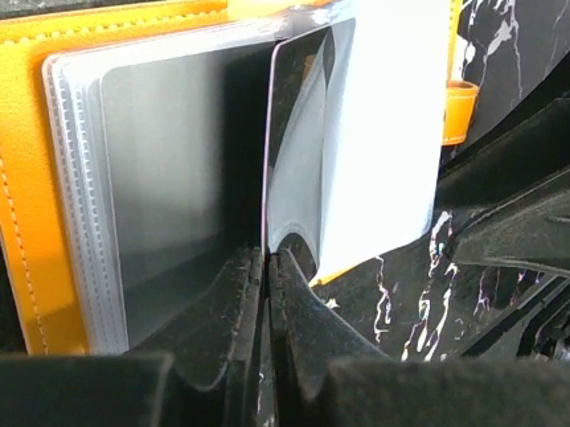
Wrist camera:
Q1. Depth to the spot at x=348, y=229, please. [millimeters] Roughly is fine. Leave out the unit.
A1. 190

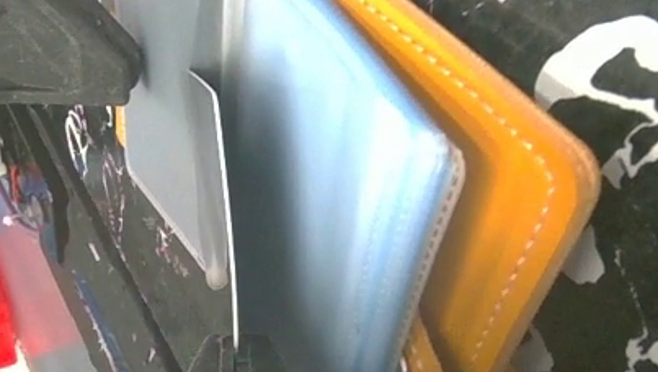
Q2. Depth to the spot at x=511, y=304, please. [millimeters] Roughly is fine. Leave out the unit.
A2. 94

